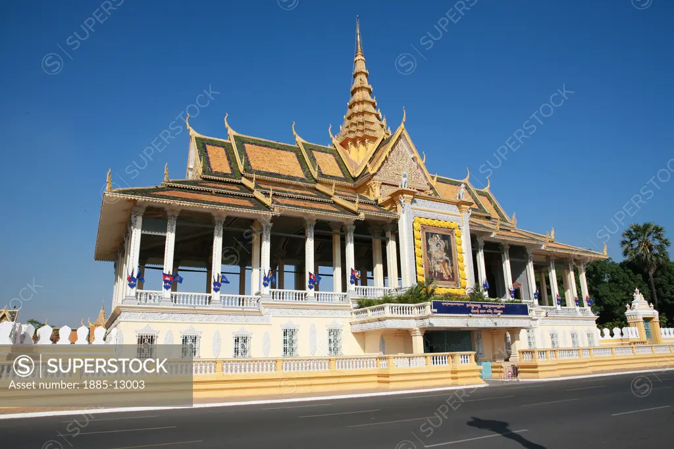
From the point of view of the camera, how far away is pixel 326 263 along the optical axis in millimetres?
33562

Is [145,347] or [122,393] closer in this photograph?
[122,393]

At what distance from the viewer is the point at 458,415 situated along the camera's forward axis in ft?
34.2

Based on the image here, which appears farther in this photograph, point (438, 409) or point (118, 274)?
point (118, 274)

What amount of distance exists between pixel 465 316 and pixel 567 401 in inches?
372

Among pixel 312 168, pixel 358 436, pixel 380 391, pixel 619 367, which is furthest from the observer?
pixel 312 168

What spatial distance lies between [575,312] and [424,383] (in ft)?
62.0

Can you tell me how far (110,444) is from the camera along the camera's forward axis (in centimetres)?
773

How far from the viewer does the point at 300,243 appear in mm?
31734

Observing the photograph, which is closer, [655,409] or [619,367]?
[655,409]

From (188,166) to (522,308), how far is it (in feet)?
68.2

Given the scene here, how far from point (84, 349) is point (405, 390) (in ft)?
34.8

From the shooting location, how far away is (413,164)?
3328cm

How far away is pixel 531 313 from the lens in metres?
24.4

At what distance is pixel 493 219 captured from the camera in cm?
3716

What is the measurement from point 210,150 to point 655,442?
2552 centimetres

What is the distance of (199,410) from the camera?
40.8ft

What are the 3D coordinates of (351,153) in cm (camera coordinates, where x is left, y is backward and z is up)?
(-105, -3719, 532)

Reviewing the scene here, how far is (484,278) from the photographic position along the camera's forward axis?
2870cm

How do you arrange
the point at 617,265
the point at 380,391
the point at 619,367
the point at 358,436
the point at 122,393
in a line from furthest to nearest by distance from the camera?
1. the point at 617,265
2. the point at 619,367
3. the point at 380,391
4. the point at 122,393
5. the point at 358,436

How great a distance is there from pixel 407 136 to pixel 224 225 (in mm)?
13999

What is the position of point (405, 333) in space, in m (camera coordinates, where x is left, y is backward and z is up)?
(-3.07, -22.30, -4.86)

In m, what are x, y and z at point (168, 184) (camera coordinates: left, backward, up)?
(7.59, -22.53, 1.80)
